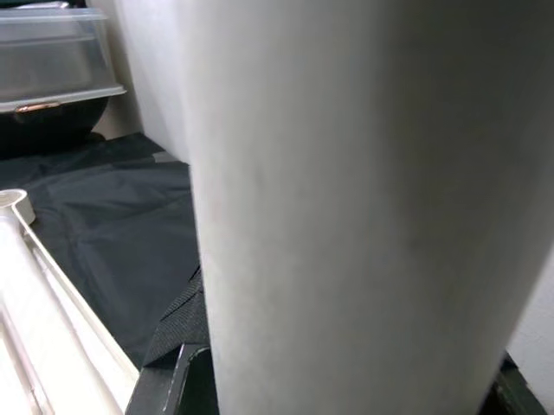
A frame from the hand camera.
pixel (376, 392) depth (from camera): 2 inches.
distance from camera to pixel (69, 98): 26 inches.
distance pixel (69, 98) to pixel (351, 54): 30 inches.
nearer to lens (pixel (60, 104) / pixel (351, 54)): Pixel (351, 54).
pixel (412, 234) to pixel (148, 365) straight line: 2 inches.
